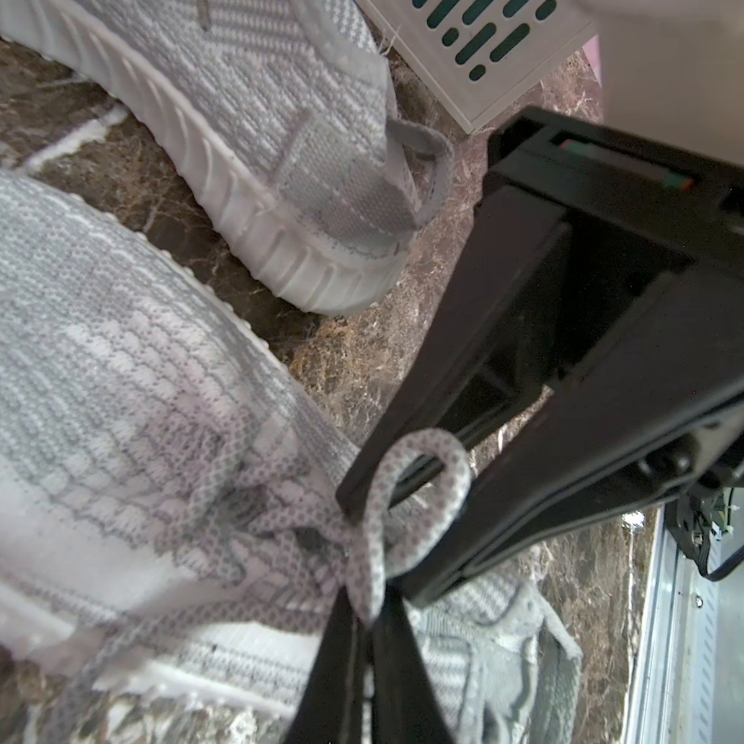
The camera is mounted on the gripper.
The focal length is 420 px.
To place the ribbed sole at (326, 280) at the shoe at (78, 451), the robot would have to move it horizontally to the left in the image.
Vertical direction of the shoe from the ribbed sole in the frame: down
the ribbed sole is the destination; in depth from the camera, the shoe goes farther
